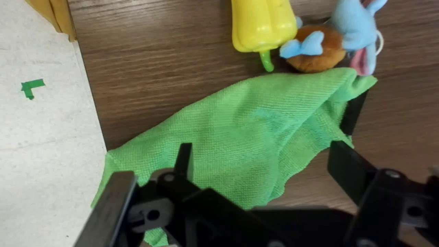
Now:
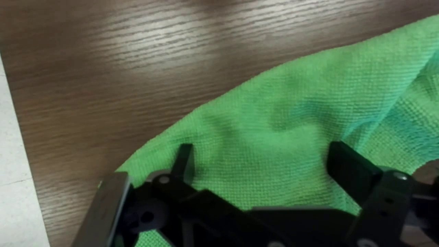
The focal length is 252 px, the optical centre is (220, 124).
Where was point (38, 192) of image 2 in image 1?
hidden
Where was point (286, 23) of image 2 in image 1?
hidden
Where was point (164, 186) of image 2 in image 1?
on the gripper
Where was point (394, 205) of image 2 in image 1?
on the gripper
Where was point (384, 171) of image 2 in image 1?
on the gripper
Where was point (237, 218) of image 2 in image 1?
on the gripper
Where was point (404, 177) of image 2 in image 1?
on the gripper
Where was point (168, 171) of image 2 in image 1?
on the gripper
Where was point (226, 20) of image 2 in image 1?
hidden
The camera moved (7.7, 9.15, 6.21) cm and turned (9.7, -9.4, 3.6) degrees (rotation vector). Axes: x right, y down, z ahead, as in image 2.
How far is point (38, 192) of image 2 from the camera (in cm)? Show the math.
Match in image 1: hidden, so can't triangulate
Depth ~ 17.2 cm
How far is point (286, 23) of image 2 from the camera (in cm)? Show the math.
Match in image 1: hidden, so can't triangulate
Depth ~ 15.8 cm
